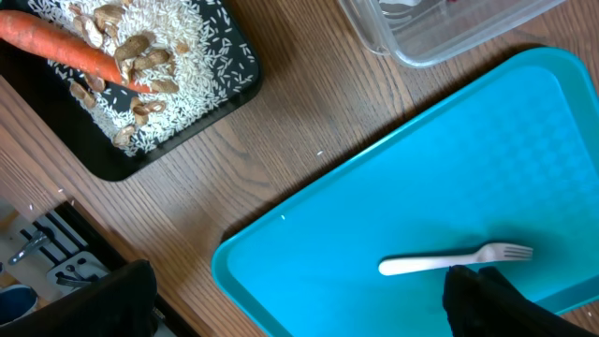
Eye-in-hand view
how far ahead along the gripper direction is the carrot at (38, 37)
No need to be exact. 20 centimetres
In the wrist view, how should the gripper be shifted to sit in line with the carrot? No need to be exact. Left 21 centimetres / up 6 centimetres
Which ways, and how much each, should the gripper shift so its fingertips land on the black tray at (25, 70)? No need to be exact. Left 25 centimetres / up 3 centimetres / forward 21 centimetres
